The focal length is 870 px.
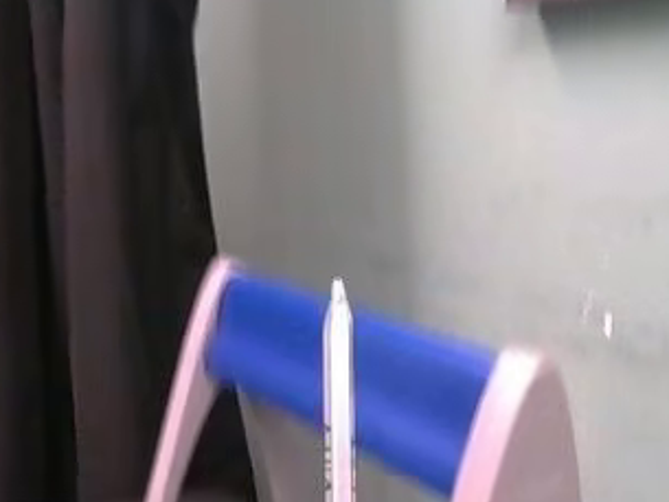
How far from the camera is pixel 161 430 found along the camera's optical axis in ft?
3.160

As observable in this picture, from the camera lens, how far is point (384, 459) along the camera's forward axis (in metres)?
0.426

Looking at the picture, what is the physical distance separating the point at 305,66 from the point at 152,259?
0.350 meters

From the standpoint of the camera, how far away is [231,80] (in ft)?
4.470

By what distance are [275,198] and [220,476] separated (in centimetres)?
41.4

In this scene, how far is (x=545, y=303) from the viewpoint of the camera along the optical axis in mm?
858

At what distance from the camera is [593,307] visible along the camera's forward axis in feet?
2.652

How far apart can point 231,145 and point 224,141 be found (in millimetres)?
25

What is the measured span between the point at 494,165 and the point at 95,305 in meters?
0.443

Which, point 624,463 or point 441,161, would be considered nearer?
point 624,463

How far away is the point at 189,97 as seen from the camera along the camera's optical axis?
1.089 metres

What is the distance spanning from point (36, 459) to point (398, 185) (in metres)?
0.572

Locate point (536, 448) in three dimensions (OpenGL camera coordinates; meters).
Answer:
(0.086, -0.085, -0.371)

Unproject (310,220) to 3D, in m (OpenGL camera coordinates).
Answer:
(-0.035, 0.041, -1.207)

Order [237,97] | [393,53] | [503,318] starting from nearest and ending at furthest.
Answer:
[503,318] < [393,53] < [237,97]

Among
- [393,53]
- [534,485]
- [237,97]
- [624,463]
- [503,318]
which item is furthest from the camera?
[237,97]

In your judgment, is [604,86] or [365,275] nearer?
[604,86]

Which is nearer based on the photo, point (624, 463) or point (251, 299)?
point (251, 299)

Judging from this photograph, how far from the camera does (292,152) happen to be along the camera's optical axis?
1.227 meters

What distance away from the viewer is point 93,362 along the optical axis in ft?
2.995

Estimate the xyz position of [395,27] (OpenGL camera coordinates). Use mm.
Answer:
(69, 257, -1022)

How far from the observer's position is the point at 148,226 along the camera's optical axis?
1024 mm

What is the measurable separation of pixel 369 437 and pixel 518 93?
52.6cm
